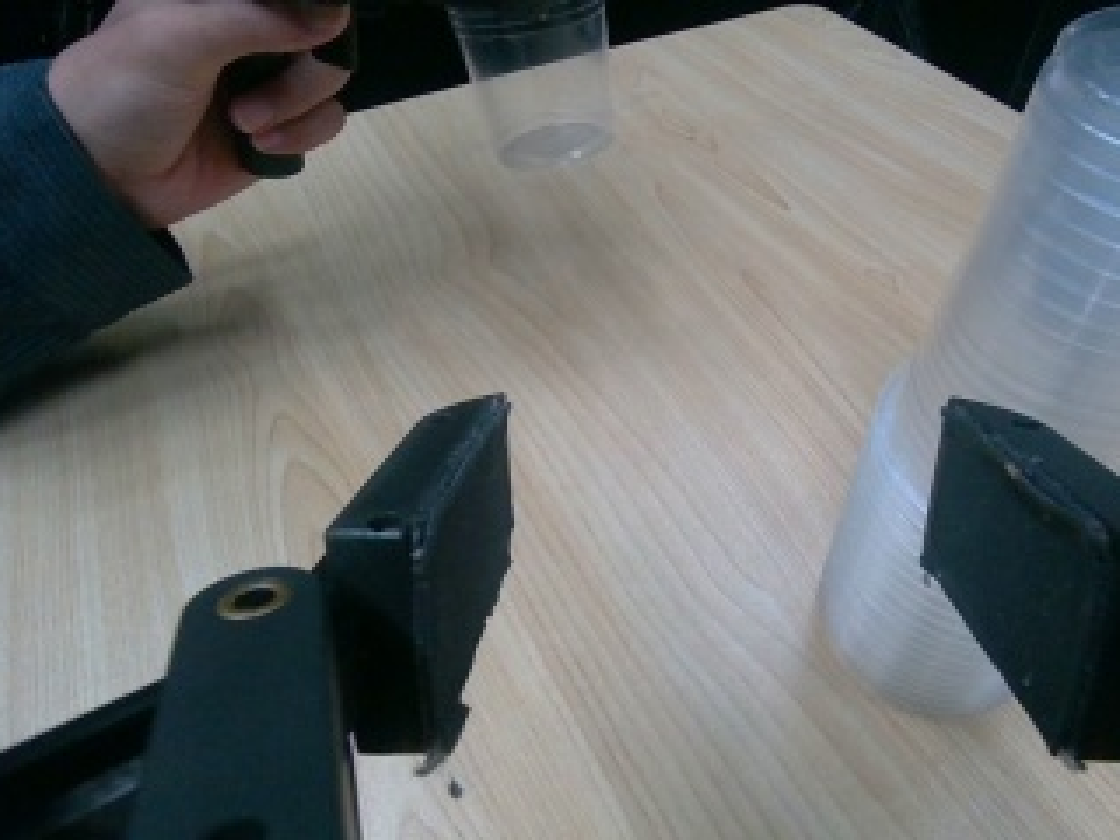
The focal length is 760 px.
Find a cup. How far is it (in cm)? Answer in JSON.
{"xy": [530, 43], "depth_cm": 26.3}
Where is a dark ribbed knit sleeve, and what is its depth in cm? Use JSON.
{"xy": [36, 260], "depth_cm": 27.3}
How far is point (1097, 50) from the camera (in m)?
0.12
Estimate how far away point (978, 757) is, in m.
0.23
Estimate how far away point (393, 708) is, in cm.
7.3
